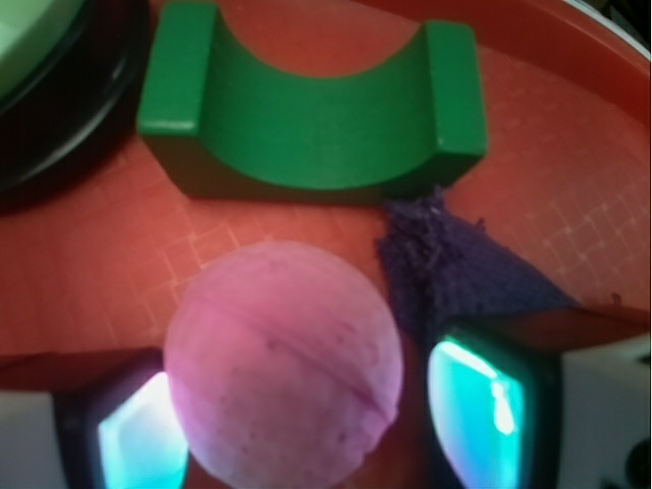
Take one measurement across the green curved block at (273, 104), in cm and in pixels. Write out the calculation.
Physical size ~ 6.1 cm
Edge pixels: (141, 93), (486, 123)
Size in the image = sqrt((486 - 141)**2 + (123 - 93)**2) = 346 px
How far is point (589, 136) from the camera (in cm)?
9.6
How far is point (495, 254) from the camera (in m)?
0.070
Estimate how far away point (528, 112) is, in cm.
9.5
